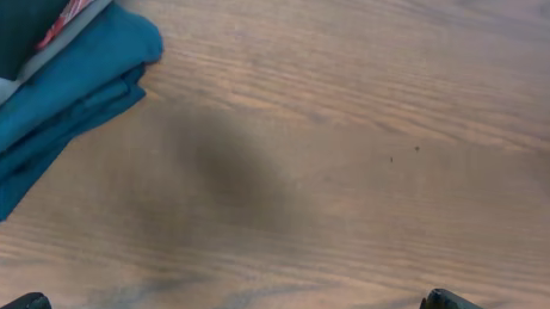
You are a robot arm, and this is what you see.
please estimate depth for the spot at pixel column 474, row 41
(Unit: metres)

Close to 0.569 metres.

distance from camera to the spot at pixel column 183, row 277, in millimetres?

Roughly 335 millimetres from the viewpoint.

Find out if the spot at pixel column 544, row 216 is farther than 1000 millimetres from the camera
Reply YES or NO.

NO.

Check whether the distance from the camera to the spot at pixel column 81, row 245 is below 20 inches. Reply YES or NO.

YES.

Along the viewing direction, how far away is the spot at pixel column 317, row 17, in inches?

The spot at pixel column 317, row 17 sits about 20.5 inches away.

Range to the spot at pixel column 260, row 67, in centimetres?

Roughly 46.2 centimetres.

